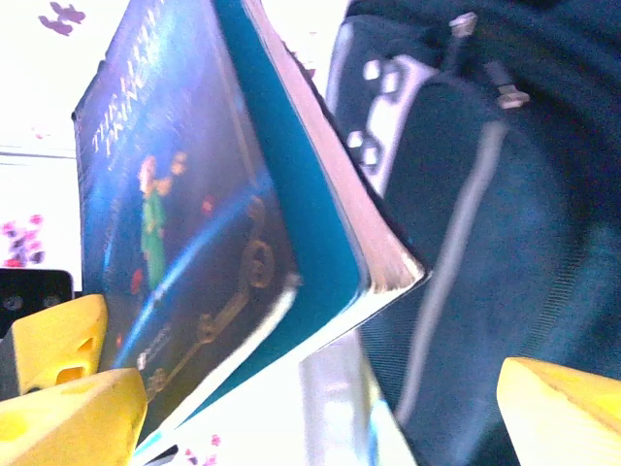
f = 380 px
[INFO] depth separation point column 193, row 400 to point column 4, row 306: 107 millimetres
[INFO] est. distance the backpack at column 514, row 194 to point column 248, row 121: 116 millimetres
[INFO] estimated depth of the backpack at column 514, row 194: 152 millimetres
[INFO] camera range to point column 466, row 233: 185 millimetres
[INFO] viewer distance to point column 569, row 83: 147 millimetres
